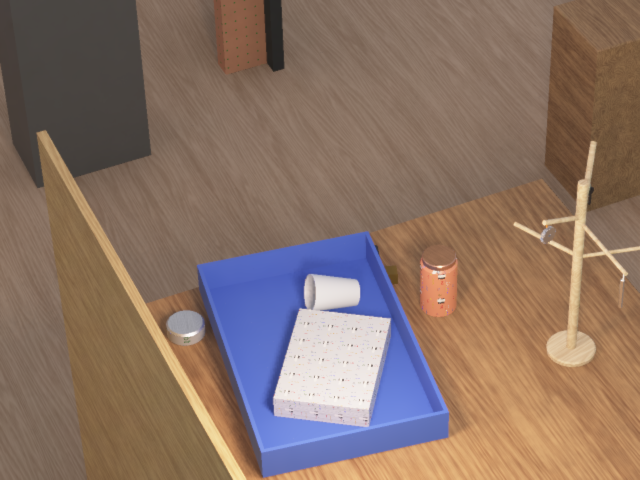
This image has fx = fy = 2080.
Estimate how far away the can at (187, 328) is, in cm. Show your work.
Physical size ~ 8.4 cm
Edges: (166, 328), (204, 328)
Size in the image = 204 - 166 = 38 px
Distance = focal length * physical size / size in the image = 2080 * 8.4 / 38 = 459.8 cm
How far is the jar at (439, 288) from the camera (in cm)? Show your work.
Physical size ~ 16.3 cm
Edges: (439, 245), (439, 316)
Size in the image = 316 - 245 = 71 px
Distance = focal length * physical size / size in the image = 2080 * 16.3 / 71 = 477.5 cm
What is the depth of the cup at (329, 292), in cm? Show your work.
Physical size ~ 12.7 cm
Edges: (304, 292), (359, 292)
Size in the image = 359 - 304 = 55 px
Distance = focal length * physical size / size in the image = 2080 * 12.7 / 55 = 480.3 cm
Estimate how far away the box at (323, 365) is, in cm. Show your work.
Physical size ~ 21.1 cm
Edges: (284, 361), (381, 373)
Size in the image = sqrt((381 - 284)**2 + (373 - 361)**2) = 98 px
Distance = focal length * physical size / size in the image = 2080 * 21.1 / 98 = 447.8 cm
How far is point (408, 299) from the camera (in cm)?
467.6
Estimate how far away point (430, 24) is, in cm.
678.5
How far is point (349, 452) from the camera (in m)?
4.295
